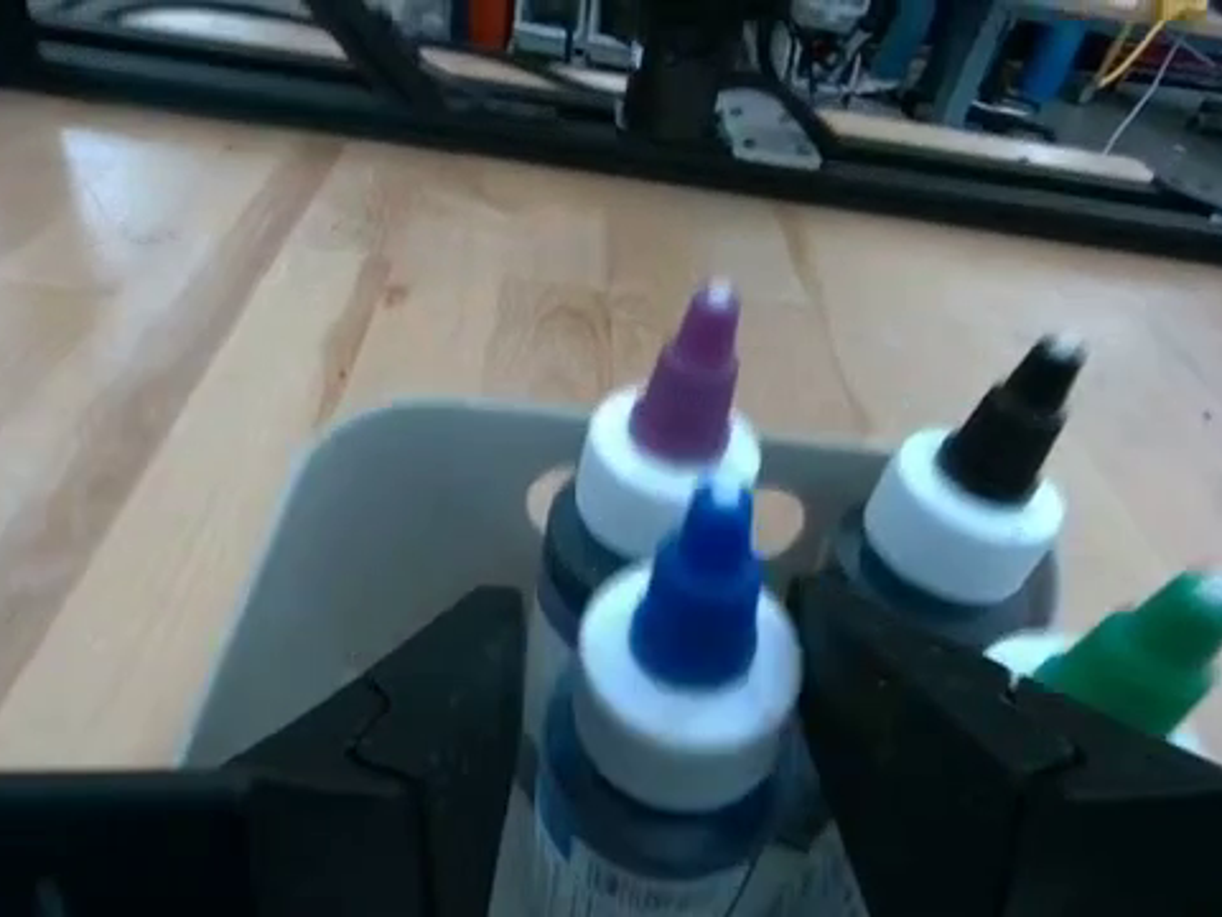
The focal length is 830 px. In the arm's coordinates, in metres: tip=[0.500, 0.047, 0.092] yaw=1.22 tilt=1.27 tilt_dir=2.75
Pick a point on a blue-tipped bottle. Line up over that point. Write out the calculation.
Blue-tipped bottle: pixel (688, 668)
Going straight down, the gripper lands: below the picture
Error right in the picture ≈ 0.000 m
Error up in the picture ≈ -0.017 m, after correcting for the viewing angle (in raw pixels, the point is above the landing spot)
Picture right, in the arm's axes = (cos(yaw), sin(yaw)) = (cos(1.22), sin(1.22)) = (0.344, 0.939)
Picture up, in the arm's axes = (-sin(yaw), cos(yaw)) = (-0.939, 0.344)
Move = error right × picture right + error up × picture up = 0.000 × (0.344, 0.939) + (-0.017) × (-0.939, 0.344) = (0.016, -0.006) m
New position = tip + move = (0.500, 0.047) + (0.016, -0.006) = (0.516, 0.041) m
Distance to move = √(0.016² + (-0.006)²) = 0.017 m
Already lined up (within 0.02 m)? 0.017 < 0.02, so yes
